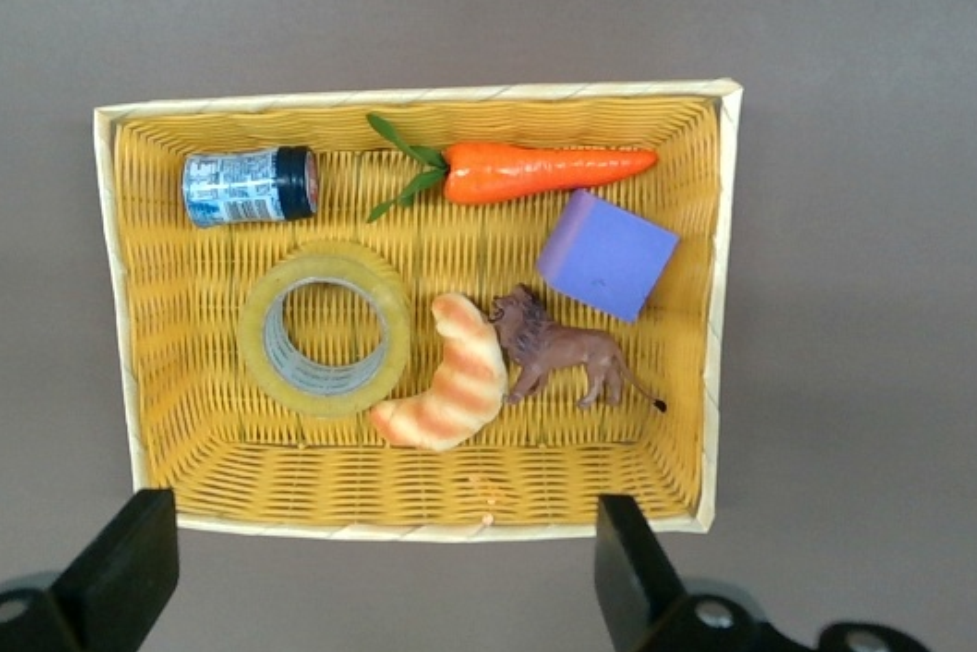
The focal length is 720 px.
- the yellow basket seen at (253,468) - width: 0.379 metres
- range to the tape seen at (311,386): 0.480 metres
